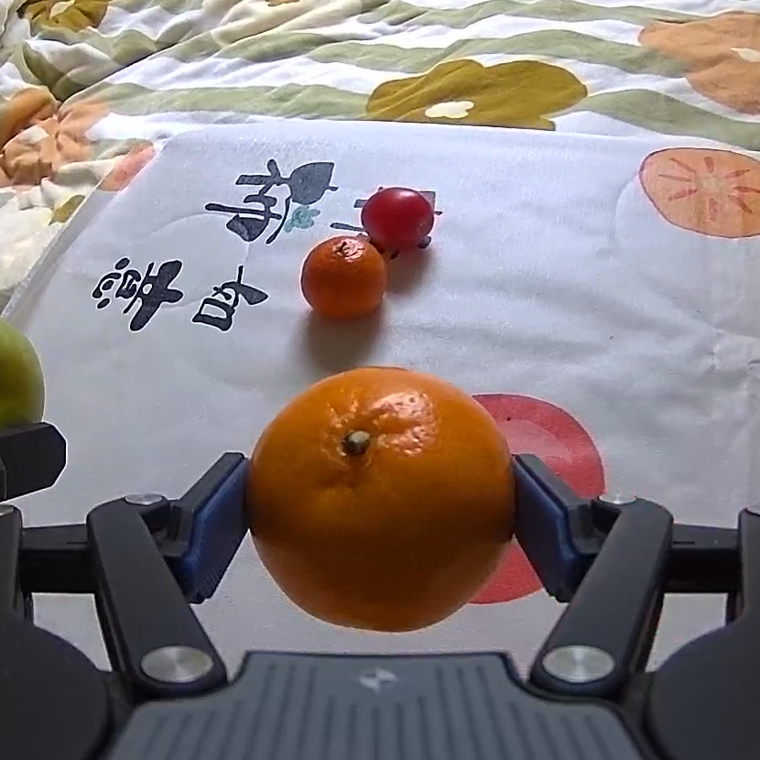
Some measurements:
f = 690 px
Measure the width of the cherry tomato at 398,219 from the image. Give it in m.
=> 0.033
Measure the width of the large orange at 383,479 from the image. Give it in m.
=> 0.048
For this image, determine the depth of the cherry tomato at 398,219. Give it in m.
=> 0.309
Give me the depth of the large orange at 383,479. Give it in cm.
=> 11.4
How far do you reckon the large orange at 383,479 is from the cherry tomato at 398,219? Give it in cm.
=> 20.7
